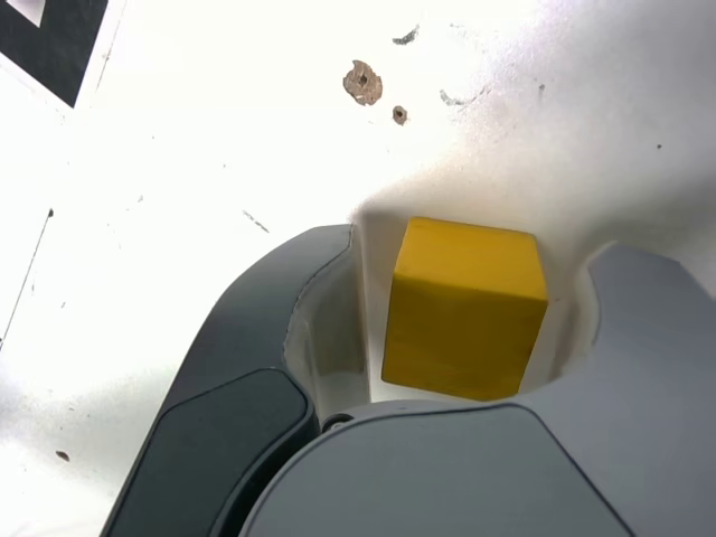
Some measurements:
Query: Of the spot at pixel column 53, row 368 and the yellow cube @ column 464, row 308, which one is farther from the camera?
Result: The spot at pixel column 53, row 368
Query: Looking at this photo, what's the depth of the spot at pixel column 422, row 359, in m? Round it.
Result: 0.13 meters
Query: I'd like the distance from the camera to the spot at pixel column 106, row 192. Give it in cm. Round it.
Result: 17 centimeters
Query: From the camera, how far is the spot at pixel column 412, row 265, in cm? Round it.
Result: 12 centimeters
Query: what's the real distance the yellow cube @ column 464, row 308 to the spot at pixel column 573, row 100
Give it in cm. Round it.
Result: 7 centimeters
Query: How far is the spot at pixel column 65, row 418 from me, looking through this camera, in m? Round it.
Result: 0.27 meters
